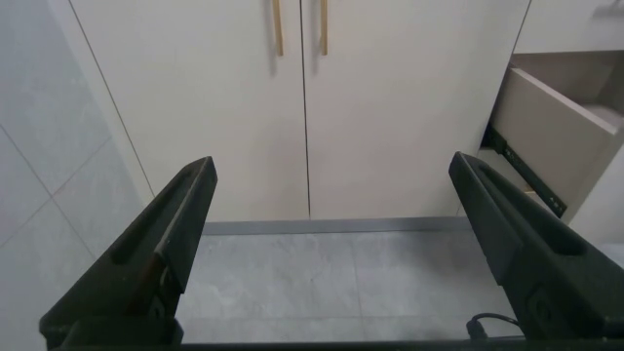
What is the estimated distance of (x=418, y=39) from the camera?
608 millimetres

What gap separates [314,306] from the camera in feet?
2.75

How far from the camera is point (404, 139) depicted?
75.3 centimetres

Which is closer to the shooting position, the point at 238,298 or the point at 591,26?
the point at 591,26

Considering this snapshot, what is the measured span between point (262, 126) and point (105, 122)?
360 mm

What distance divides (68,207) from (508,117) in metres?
0.91

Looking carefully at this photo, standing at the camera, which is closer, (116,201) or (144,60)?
(144,60)

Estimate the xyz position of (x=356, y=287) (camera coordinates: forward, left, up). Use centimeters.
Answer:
(87.7, -12.5, -29.5)

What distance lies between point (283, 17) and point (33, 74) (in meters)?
0.45

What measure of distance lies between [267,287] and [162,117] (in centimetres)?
51.9

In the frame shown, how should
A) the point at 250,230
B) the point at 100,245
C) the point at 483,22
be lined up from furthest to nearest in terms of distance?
the point at 250,230 → the point at 100,245 → the point at 483,22

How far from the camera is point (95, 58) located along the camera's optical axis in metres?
0.64

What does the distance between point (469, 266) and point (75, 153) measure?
1014mm

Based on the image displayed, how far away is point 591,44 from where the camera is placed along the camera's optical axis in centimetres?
61.6

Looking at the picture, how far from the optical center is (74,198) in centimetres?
63.0

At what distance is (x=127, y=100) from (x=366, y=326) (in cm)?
76.7

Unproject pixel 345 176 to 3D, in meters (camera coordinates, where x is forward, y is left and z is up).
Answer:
(0.827, -0.089, 0.008)

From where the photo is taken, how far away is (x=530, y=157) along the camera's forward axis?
0.61 meters

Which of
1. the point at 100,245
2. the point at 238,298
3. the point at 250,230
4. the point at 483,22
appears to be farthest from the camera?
the point at 250,230

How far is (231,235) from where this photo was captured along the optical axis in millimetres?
1042

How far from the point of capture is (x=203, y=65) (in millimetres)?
644

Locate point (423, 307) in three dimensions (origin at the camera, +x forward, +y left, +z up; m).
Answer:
(0.823, -0.292, -0.331)

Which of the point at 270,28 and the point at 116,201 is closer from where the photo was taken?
the point at 270,28
